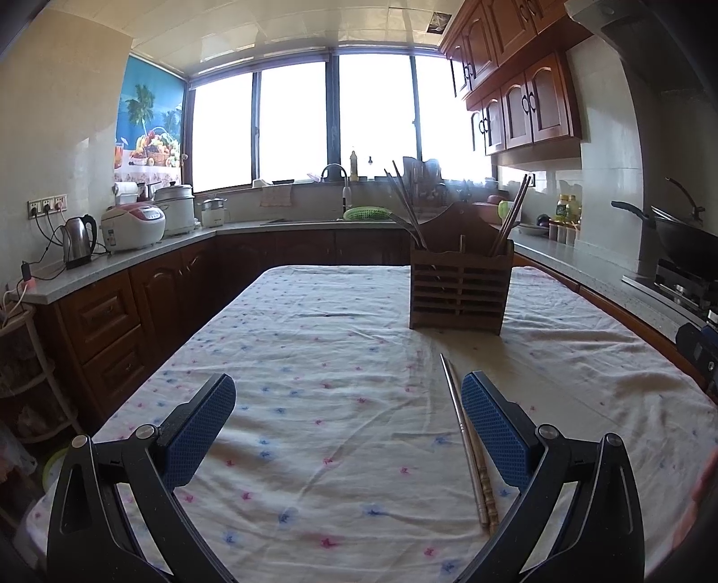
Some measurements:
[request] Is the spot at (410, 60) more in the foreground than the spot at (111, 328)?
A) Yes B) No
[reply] B) No
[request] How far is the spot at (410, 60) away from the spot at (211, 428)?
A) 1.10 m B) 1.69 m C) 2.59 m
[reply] C) 2.59 m
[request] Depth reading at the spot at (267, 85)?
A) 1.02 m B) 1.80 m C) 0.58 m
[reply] B) 1.80 m
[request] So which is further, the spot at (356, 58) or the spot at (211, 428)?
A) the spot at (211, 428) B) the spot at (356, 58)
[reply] B) the spot at (356, 58)
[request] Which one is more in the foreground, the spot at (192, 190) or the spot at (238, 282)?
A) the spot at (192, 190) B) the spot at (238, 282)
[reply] B) the spot at (238, 282)
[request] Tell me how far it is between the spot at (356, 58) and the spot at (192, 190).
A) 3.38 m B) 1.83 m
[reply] B) 1.83 m
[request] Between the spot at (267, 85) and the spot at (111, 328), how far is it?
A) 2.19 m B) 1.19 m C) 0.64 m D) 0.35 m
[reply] A) 2.19 m
